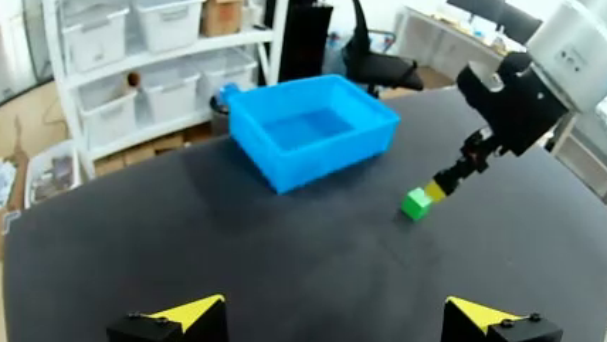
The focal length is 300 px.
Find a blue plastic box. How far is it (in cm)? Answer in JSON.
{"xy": [308, 128], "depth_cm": 52.1}
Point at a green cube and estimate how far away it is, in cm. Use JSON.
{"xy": [417, 202], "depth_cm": 40.2}
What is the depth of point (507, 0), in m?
2.308
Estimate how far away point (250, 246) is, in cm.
33.2
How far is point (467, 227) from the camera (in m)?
0.428
